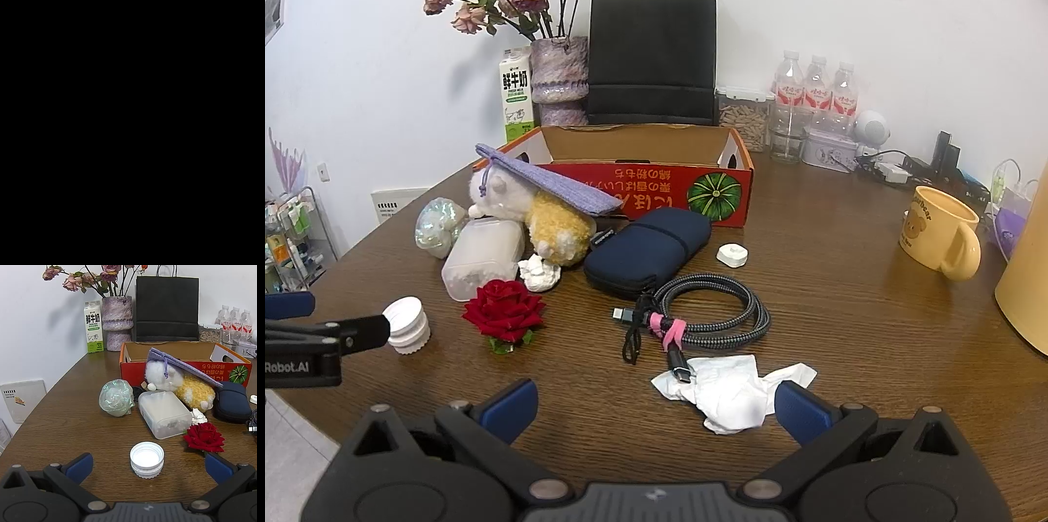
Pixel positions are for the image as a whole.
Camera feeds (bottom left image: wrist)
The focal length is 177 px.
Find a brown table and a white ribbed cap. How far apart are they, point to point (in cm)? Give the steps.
Brown table: at (68, 431), depth ≈ 29.2 cm
White ribbed cap: at (147, 460), depth ≈ 20.9 cm
Offset across the image ≈ 14.4 cm
Depth offset = 29.2 − 20.9 = 8.3 cm
Straight-line distance = √(offset across the image² + depth offset²) = √(14.4² + 8.3²) = 16.6 cm
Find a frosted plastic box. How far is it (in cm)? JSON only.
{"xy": [165, 413], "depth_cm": 26.8}
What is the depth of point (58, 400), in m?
0.388
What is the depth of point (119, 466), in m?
0.231
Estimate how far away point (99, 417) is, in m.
0.329
